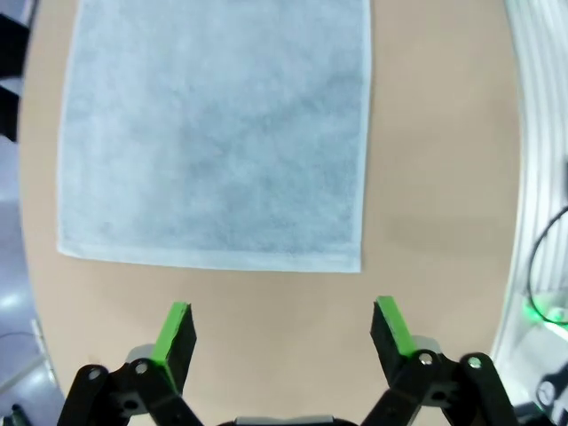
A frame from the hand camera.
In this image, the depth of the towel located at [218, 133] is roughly 28.9 cm.
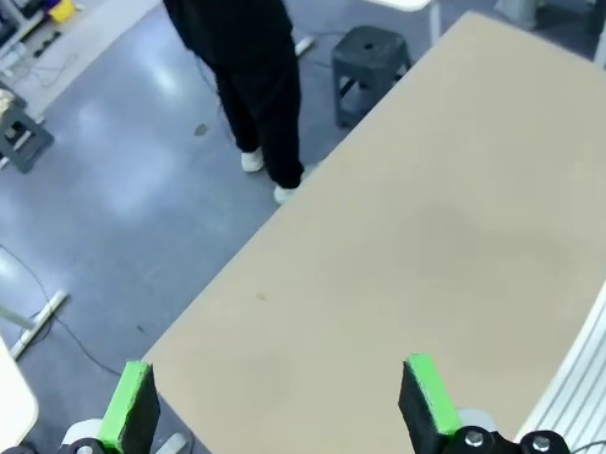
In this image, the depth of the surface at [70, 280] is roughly 208.6 cm.
